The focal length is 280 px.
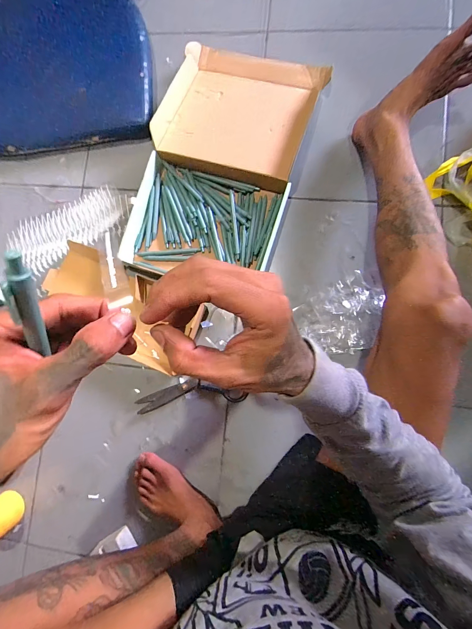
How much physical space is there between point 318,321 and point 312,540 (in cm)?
34.9

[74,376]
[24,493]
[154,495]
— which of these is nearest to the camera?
[74,376]

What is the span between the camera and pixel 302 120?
0.57m

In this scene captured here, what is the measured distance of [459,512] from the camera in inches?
10.08

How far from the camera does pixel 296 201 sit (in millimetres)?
587

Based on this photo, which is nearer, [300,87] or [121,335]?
[121,335]

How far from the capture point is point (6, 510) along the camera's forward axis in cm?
54.9

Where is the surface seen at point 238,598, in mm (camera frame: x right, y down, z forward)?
(2, 273, 267)

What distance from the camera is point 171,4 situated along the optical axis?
24.93 inches

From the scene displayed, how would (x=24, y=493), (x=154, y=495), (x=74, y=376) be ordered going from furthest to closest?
(x=24, y=493) > (x=154, y=495) > (x=74, y=376)

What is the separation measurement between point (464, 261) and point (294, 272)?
318mm

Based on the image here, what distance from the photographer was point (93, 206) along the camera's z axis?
64.4 centimetres

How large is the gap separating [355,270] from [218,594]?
53.7 centimetres

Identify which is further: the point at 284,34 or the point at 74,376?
the point at 284,34

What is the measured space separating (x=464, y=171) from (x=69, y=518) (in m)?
1.05

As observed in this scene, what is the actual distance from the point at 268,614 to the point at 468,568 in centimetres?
16.2

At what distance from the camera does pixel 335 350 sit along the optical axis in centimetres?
55.5

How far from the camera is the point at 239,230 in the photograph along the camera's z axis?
1.920 ft

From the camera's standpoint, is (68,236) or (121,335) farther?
(68,236)

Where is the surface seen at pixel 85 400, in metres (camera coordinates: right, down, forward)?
(-0.327, 0.187, 0.602)

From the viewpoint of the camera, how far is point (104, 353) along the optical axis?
0.16 metres

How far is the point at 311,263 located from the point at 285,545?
47.3 cm

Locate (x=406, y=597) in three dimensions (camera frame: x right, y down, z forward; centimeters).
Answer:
(13.6, 22.6, 22.1)
